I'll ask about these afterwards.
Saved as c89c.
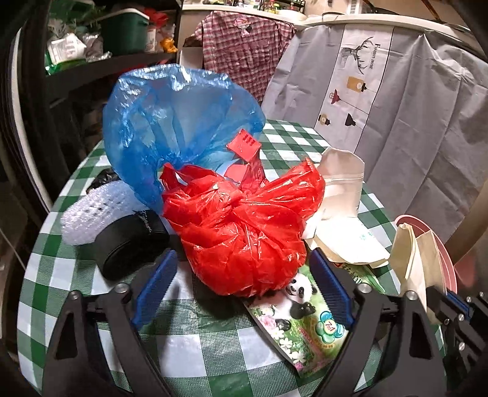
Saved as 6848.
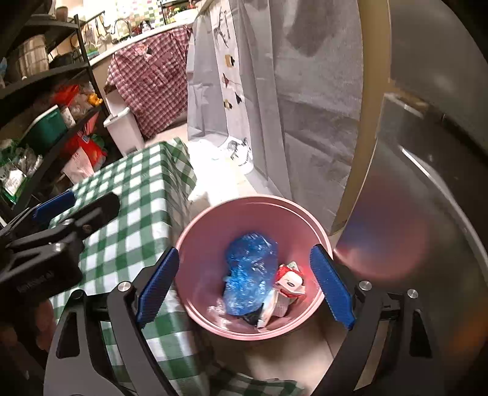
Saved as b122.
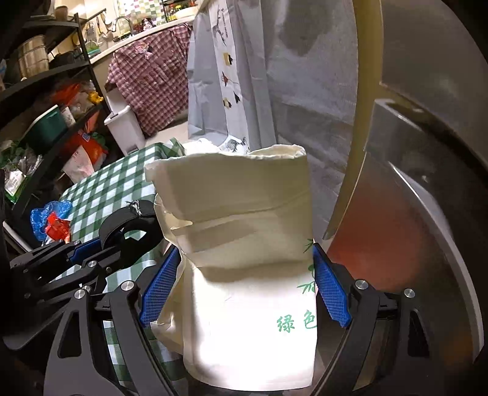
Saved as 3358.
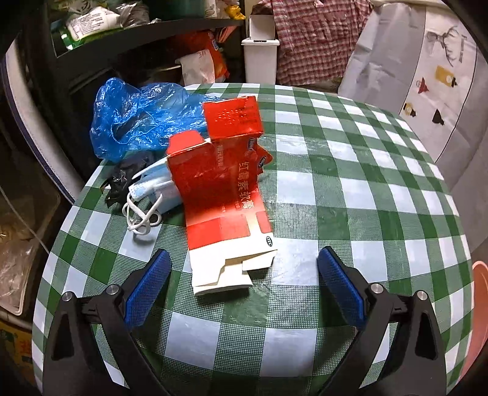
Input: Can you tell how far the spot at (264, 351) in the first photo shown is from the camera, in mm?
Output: 93
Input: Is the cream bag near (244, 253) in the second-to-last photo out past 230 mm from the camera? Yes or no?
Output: No.
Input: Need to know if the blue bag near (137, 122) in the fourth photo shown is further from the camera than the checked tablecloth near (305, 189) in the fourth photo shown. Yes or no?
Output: Yes.
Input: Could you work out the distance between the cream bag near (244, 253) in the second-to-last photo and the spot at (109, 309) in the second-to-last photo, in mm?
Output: 76
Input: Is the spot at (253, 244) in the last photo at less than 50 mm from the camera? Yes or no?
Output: No.
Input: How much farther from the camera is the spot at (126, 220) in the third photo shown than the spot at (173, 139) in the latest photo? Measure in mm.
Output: 26
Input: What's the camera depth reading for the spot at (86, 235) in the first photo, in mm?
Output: 102
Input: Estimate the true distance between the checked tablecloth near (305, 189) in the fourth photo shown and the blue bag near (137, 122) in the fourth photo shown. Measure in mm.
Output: 180
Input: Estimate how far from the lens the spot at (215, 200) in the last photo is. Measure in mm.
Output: 128
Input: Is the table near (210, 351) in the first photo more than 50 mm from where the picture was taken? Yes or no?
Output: Yes.
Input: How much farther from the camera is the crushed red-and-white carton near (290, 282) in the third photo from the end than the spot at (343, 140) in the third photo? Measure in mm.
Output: 74
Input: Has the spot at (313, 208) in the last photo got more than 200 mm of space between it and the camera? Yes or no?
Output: No.
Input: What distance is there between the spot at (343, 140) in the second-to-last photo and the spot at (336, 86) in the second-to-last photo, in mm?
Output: 69
